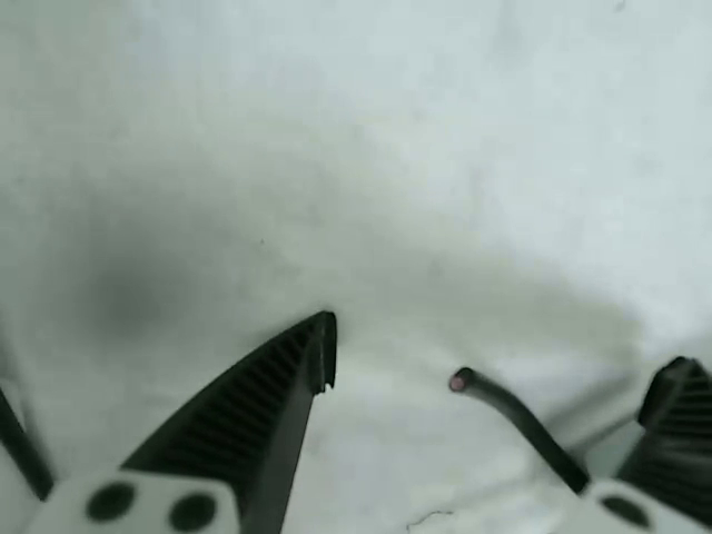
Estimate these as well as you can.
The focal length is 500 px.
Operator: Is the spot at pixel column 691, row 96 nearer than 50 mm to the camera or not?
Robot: No
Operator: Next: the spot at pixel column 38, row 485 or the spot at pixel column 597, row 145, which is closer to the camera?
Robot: spot at pixel column 597, row 145
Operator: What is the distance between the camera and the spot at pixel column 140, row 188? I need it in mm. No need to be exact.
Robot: 117
